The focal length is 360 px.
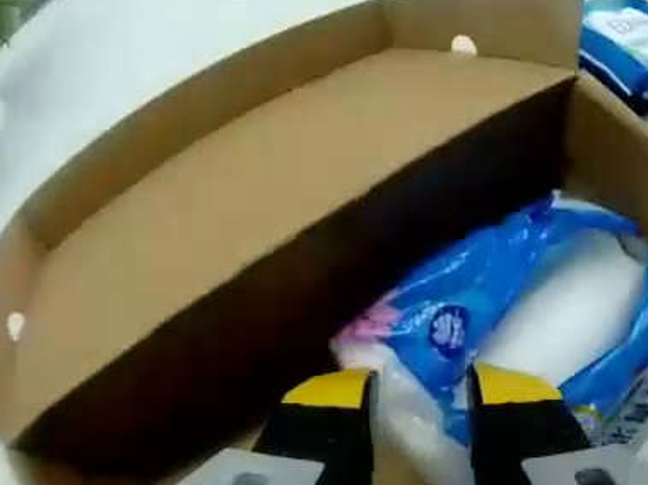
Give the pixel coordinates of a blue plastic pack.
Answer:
[539,315]

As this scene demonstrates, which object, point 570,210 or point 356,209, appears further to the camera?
point 570,210

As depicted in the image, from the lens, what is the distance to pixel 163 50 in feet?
0.992

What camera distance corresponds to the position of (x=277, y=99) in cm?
21.4

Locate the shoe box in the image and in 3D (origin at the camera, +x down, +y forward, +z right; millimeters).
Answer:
(291,195), at (-14, 113, -10)

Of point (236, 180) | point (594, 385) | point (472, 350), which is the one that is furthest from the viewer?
point (236, 180)

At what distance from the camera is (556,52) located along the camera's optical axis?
11.2 cm

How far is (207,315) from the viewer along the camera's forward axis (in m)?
0.100

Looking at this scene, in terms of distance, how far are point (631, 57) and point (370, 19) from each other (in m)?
0.191

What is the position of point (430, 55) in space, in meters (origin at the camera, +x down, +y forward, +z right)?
(-0.107, 0.179, 0.056)

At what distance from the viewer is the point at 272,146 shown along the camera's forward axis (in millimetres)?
152

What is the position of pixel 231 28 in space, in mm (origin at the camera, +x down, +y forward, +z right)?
(-196, 294, -101)

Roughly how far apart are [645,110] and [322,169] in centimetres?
26.2

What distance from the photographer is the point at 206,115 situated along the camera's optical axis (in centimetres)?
20.9

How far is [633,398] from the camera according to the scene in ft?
0.327

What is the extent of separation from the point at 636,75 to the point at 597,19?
7.7cm

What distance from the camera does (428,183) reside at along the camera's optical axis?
4.30 inches

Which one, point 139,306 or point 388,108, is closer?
point 139,306

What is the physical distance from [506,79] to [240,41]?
24.8 cm
